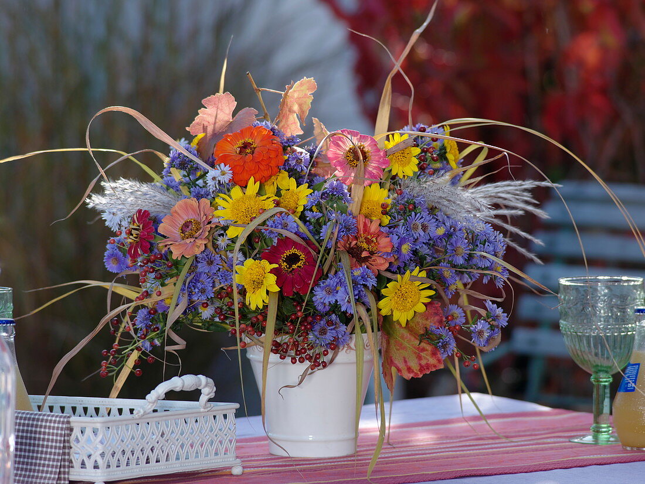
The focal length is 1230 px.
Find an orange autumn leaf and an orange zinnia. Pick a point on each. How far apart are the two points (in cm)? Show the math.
Orange autumn leaf: pixel (410, 347), depth ~ 124.3 cm
Orange zinnia: pixel (250, 154), depth ~ 120.5 cm
Difference across the image ~ 25.0 cm
Depth difference = 124.3 - 120.5 = 3.8 cm
Total distance = sqrt(difference across the image**2 + depth difference**2) = sqrt(25.0**2 + 3.8**2) = 25.3 cm
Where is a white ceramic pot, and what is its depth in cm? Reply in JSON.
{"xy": [312, 404], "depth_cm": 124.2}
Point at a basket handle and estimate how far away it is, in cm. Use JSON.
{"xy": [177, 387], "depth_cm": 115.1}
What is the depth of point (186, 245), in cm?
118.8
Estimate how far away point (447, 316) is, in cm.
124.6
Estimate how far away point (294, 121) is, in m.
1.304
